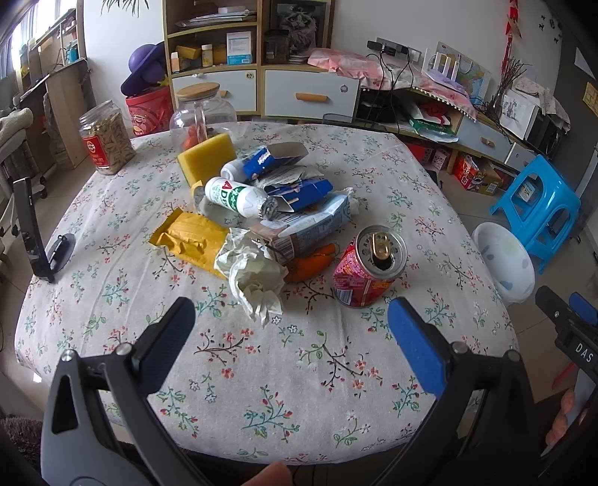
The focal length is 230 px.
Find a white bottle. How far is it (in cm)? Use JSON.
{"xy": [250, 201], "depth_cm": 24.3}
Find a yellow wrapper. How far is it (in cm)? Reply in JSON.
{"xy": [191, 237], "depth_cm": 24.9}
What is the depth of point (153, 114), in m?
0.813
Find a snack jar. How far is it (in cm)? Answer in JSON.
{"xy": [111, 150], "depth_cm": 34.2}
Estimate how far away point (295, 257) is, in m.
0.242
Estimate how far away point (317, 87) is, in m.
0.739
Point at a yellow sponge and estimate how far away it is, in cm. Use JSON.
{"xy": [202, 162], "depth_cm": 30.5}
